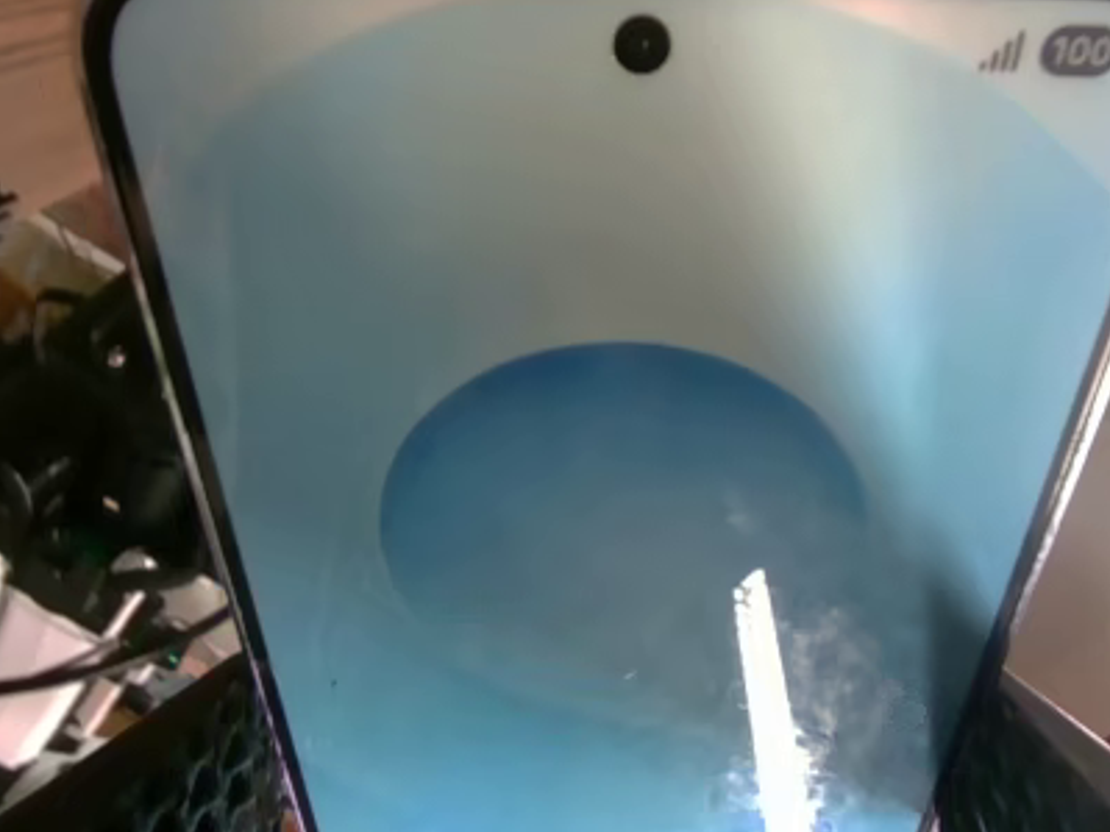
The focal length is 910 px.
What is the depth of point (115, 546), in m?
0.426
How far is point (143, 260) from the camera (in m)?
0.063
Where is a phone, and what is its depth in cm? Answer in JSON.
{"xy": [649, 237], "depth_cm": 6.0}
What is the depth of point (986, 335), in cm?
6.3
